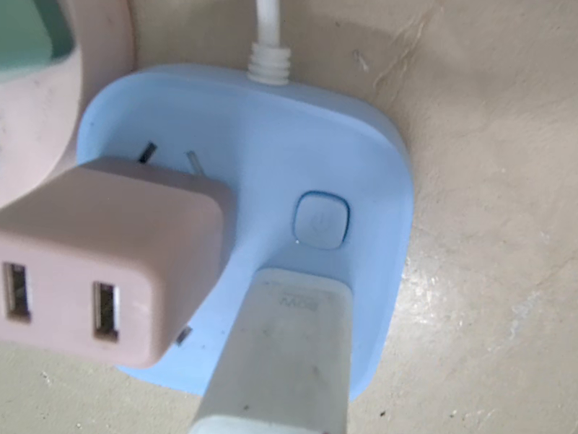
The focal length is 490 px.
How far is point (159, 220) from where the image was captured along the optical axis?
115 millimetres

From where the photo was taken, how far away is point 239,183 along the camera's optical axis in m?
0.140

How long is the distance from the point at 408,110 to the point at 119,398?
162mm

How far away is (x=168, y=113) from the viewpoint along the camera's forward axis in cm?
13.8

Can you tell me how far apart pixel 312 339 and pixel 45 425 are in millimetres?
164

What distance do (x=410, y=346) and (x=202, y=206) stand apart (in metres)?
0.100

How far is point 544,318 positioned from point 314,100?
114mm

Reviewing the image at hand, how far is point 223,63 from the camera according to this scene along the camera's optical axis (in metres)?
0.158

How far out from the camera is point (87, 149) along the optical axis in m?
0.146

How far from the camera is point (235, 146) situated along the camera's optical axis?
13.6 centimetres

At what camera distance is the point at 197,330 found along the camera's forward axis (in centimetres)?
15.9

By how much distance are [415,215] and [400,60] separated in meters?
0.049

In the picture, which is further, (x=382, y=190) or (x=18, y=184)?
(x=18, y=184)

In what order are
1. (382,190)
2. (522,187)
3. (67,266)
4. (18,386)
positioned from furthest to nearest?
1. (18,386)
2. (522,187)
3. (382,190)
4. (67,266)

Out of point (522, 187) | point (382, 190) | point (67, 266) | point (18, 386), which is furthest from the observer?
point (18, 386)

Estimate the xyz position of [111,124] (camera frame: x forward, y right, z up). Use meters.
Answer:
(0.142, -0.047, 0.024)

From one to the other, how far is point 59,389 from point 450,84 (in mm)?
194

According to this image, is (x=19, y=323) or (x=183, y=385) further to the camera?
(x=183, y=385)

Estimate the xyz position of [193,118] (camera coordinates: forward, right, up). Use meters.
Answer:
(0.137, -0.024, 0.025)

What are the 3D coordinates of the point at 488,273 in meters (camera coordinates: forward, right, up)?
(0.165, 0.072, -0.019)

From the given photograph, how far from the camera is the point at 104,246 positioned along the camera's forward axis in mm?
105

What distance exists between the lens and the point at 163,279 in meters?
0.104

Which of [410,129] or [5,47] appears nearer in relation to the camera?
[5,47]
